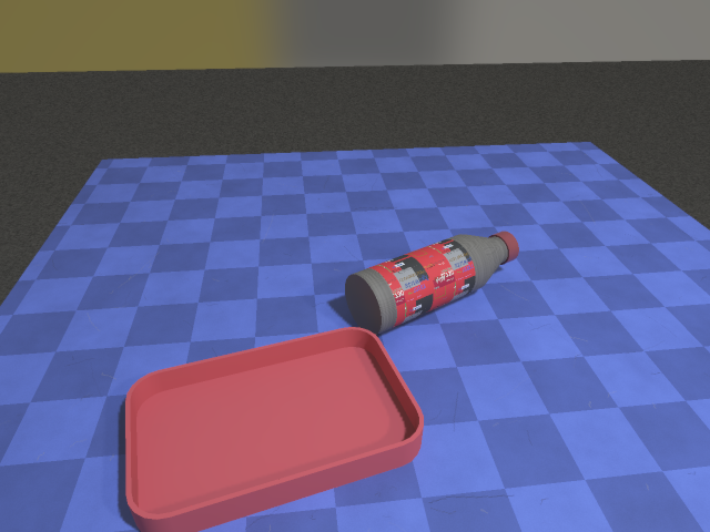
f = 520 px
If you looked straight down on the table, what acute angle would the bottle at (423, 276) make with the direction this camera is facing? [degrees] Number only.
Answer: 56
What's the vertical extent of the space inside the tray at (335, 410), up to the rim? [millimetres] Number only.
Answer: 18
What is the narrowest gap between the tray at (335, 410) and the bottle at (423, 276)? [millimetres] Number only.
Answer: 9
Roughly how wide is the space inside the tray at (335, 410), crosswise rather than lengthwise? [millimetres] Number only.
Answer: 109
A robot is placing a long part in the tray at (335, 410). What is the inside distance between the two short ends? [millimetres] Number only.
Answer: 176
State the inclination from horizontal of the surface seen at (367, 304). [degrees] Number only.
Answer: 90
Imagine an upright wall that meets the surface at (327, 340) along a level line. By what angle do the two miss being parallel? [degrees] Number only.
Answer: 1
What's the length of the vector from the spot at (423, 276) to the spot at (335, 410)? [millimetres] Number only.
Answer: 129
